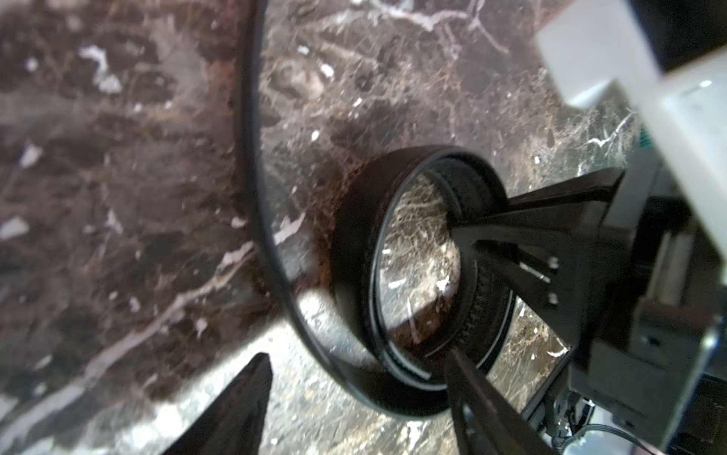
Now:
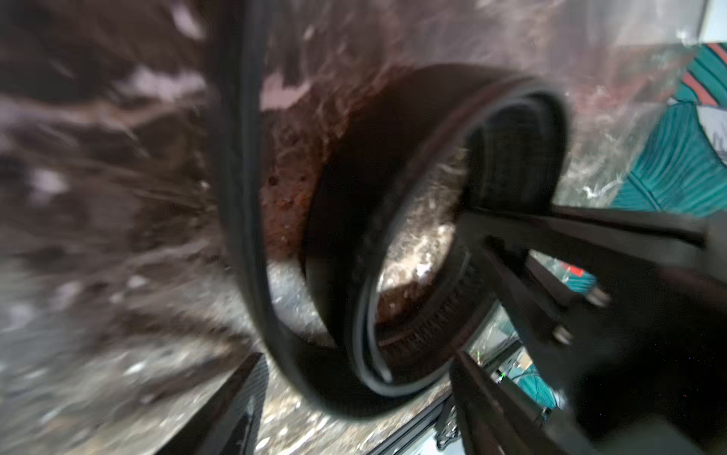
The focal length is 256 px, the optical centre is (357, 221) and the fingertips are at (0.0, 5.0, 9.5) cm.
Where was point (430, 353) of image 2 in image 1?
[471, 349]
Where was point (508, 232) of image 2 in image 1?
[487, 234]
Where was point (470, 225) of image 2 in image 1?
[461, 237]
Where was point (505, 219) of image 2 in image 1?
[479, 225]
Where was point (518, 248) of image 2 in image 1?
[503, 243]
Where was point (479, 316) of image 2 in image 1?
[503, 304]
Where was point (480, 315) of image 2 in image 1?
[503, 303]
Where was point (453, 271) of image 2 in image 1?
[471, 275]
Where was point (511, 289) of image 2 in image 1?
[511, 276]
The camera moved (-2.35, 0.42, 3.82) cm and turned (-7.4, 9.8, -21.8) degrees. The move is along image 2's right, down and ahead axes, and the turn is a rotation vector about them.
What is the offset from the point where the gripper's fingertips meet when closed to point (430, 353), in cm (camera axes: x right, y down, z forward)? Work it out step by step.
In image 1: (471, 349)
Lens distortion: small
Corrected for the turn = (471, 349) rotated by (7.4, -9.8, 21.8) degrees = (375, 328)
Disparity in x = 375 − 430 = -55 px
Pixels from centre = 375 − 357 = 18 px
Depth = (focal length × move right − pixels from centre × move ahead) / disparity = (256 × (-2.35) − 18 × 3.82) / (-55) = (-601.6 − 68.76) / (-55) = -670.36 / (-55) = 12.2 cm
Right of the camera ≈ 3.5 cm
Down from the camera ≈ 5.9 cm
Offset = (right, down, depth) − fingertips = (3.5, 5.9, 12.2) − (0.0, 5.0, 9.5) = (3.5, 0.9, 2.7) cm
Would the fingertips close on that exact spot? no
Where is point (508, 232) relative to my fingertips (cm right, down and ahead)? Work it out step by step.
In image 1: (487, 234)
Lens distortion: small
Corrected for the turn = (487, 234) rotated by (7.4, -9.8, 21.8) degrees = (429, 238)
Disparity in x = 429 − 508 = -79 px
Pixels from centre = 429 − 357 = 72 px
Depth = (focal length × move right − pixels from centre × move ahead) / disparity = (256 × (-2.35) − 72 × 3.82) / (-79) = (-601.6 − 275.04) / (-79) = -876.64 / (-79) = 11.1 cm
Right of the camera = (x − centre x) × depth / focal length = (508 − 357) × 11.1 / 256 = 6.5 cm
Down from the camera = (y − centre y) × depth / focal length = (232 − 221) × 11.1 / 256 = 0.5 cm
Offset = (right, down, depth) − fingertips = (6.5, 0.5, 11.1) − (0.0, 5.0, 9.5) = (6.5, -4.5, 1.6) cm
Would the fingertips close on that exact spot? no
